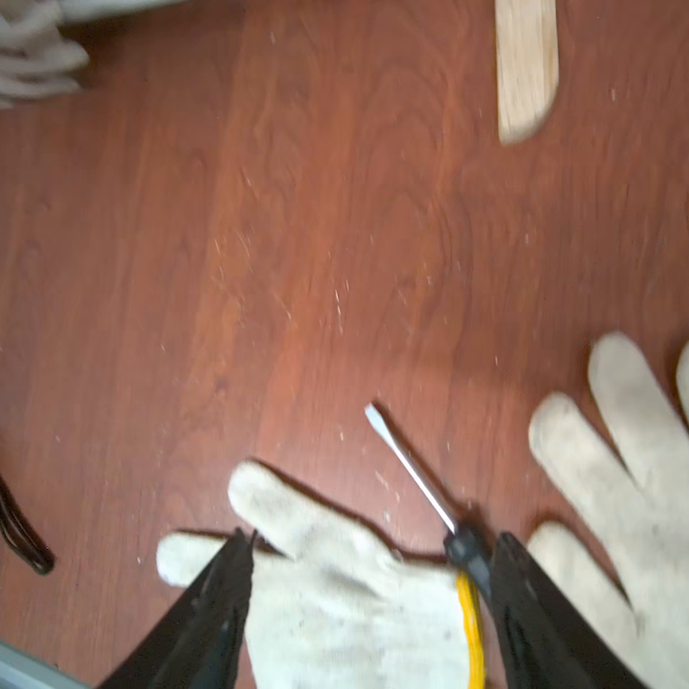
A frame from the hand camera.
To line the gripper up with the off-white glove at x=355, y=618, it should move 0.011 metres to the left and 0.139 metres down.
The distance from the camera to the off-white glove at x=355, y=618 comes out to 0.215 metres.
